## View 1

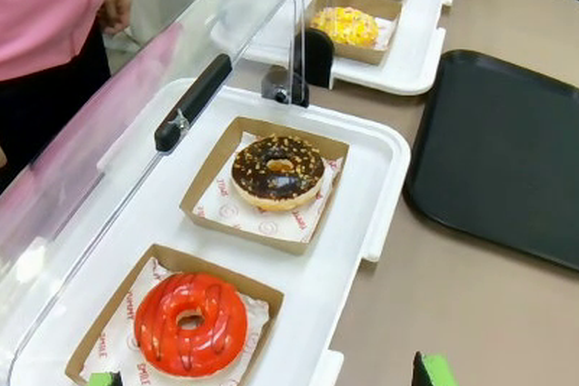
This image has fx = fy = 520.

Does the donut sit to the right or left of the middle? left
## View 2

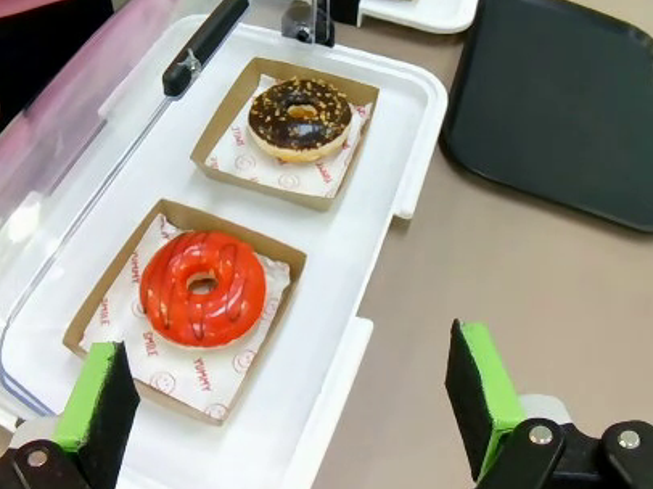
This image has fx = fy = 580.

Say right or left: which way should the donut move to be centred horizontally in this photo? right
